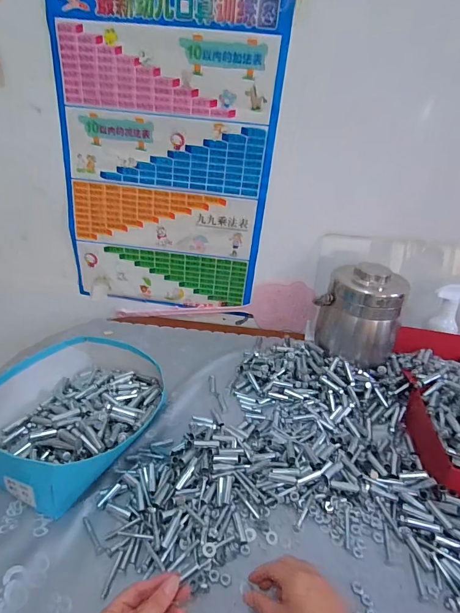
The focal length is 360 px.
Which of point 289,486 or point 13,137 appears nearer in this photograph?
point 289,486

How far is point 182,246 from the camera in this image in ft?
2.853

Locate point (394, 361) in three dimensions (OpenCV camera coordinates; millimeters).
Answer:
(343, 117, 768)

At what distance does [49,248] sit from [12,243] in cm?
11.5

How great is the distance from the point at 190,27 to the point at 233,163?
24.3 centimetres

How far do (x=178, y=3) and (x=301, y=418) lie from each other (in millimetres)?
784

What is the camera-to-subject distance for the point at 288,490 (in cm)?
51.4

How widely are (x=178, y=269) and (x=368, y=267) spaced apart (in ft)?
1.463

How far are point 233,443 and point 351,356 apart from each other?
1.078 feet

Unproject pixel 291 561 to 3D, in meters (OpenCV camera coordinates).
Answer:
(0.071, 0.296, 0.404)

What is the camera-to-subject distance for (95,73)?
2.431 feet

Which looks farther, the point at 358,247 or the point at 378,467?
the point at 358,247

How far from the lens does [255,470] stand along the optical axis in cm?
53.1

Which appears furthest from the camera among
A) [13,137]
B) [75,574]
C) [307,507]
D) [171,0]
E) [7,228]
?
[7,228]

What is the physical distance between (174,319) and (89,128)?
487 mm

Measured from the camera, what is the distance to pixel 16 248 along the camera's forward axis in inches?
38.99

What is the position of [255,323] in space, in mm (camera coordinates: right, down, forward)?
(66, 48, 973)

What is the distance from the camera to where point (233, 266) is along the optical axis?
2.957 feet

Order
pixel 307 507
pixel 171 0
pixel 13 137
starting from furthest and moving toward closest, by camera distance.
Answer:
1. pixel 13 137
2. pixel 171 0
3. pixel 307 507

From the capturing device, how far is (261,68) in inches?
28.10

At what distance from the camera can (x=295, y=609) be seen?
0.334m

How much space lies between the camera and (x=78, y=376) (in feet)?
2.288

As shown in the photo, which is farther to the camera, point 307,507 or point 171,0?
point 171,0
